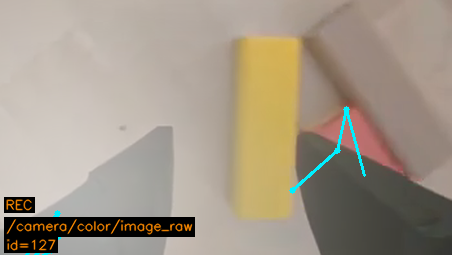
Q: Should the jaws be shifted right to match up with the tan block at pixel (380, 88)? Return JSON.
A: {"answer": true}
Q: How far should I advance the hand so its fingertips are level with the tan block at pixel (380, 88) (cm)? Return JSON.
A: {"answer_cm": 5.5}
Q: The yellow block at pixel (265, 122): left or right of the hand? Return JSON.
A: {"answer": "right"}
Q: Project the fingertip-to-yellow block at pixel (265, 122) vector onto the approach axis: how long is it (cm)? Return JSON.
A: {"answer_cm": 5.1}
